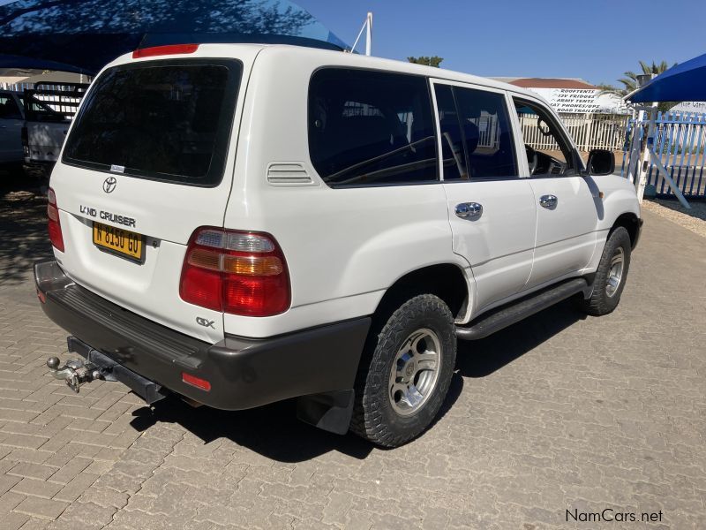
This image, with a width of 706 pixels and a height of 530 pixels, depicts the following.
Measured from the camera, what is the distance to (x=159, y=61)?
2793mm

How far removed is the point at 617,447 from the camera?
3205 mm

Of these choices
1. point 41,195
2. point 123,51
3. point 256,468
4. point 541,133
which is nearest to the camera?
point 256,468

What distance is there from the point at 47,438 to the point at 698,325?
5.37 meters

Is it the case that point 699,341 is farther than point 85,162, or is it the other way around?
point 699,341

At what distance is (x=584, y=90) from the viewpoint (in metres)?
24.2

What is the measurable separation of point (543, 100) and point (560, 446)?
253cm

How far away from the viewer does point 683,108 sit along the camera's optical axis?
21.8 meters

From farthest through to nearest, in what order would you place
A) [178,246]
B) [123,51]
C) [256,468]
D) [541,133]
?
1. [123,51]
2. [541,133]
3. [256,468]
4. [178,246]

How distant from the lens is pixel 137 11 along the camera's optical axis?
9.25m

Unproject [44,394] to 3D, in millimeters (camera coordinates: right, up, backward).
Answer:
(-1935, -811, -3543)

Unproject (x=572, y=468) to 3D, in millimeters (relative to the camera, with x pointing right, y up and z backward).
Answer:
(1165, -1080, -3000)

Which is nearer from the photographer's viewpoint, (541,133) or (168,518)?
(168,518)

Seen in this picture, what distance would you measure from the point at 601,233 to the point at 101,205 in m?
3.88

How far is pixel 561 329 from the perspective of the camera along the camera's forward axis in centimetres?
511

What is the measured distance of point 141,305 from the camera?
2.62 metres

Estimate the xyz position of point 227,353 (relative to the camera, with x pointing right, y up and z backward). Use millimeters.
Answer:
(-501, -353, -2250)

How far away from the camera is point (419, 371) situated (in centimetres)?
326

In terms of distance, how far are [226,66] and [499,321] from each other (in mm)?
2254

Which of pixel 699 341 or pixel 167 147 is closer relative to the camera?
pixel 167 147

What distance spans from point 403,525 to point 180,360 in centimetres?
124

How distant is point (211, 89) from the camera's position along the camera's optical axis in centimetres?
246

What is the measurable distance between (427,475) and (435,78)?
2163 millimetres
